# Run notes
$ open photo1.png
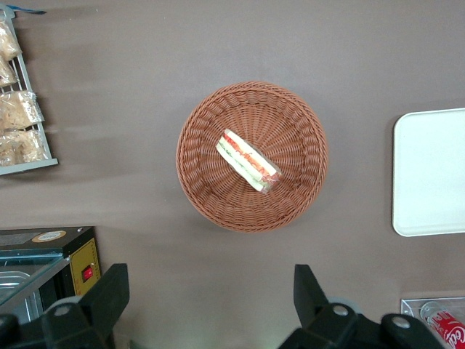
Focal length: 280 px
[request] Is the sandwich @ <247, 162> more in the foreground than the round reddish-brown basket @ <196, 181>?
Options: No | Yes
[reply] Yes
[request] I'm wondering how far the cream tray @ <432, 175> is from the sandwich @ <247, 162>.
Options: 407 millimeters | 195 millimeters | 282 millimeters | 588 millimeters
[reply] 407 millimeters
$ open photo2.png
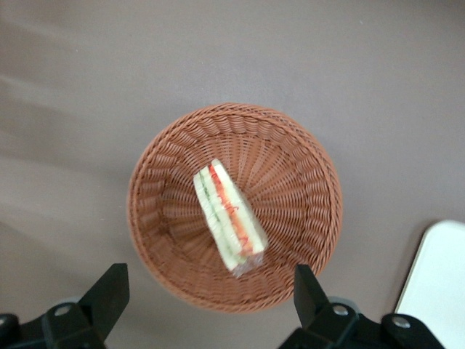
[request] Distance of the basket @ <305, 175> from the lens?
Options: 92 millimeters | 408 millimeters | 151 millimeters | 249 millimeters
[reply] 408 millimeters
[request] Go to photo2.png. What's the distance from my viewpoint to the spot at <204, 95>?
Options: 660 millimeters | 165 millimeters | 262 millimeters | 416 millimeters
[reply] 416 millimeters
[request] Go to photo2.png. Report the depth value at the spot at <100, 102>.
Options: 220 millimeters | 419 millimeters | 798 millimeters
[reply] 419 millimeters
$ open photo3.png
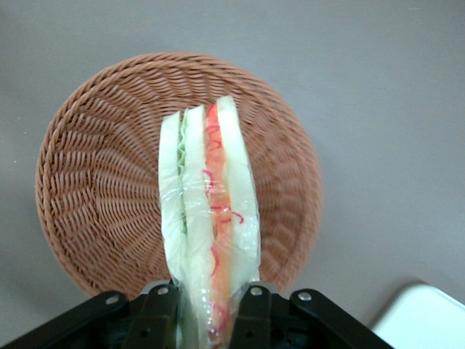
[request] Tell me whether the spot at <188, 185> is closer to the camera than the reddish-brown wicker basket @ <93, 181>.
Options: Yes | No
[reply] Yes
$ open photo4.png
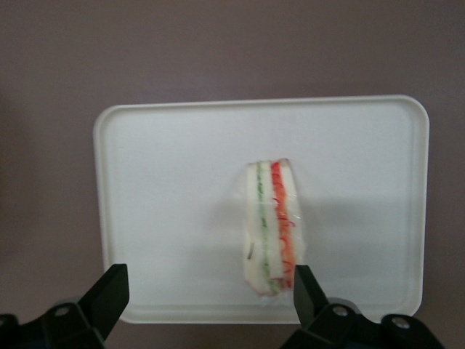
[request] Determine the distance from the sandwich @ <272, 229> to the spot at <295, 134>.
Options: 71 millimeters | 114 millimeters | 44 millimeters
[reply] 114 millimeters
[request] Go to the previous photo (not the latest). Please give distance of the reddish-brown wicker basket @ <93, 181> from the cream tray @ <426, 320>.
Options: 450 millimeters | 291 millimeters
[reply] 450 millimeters
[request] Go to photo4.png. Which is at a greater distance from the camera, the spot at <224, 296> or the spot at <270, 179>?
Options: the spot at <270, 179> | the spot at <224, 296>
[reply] the spot at <224, 296>
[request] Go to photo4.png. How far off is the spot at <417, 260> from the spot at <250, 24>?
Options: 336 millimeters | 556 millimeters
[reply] 336 millimeters
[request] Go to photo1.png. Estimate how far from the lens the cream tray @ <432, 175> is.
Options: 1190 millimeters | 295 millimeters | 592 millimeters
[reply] 592 millimeters
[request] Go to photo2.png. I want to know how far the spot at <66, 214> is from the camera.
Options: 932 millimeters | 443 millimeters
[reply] 443 millimeters
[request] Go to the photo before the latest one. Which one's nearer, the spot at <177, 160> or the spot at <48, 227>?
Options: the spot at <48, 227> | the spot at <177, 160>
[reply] the spot at <177, 160>
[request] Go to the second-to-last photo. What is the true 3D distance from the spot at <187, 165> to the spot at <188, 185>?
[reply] 12 millimeters.
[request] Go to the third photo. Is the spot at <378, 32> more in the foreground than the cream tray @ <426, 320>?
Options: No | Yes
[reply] Yes
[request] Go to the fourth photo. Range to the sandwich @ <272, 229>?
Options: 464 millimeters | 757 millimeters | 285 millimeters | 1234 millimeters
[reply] 285 millimeters
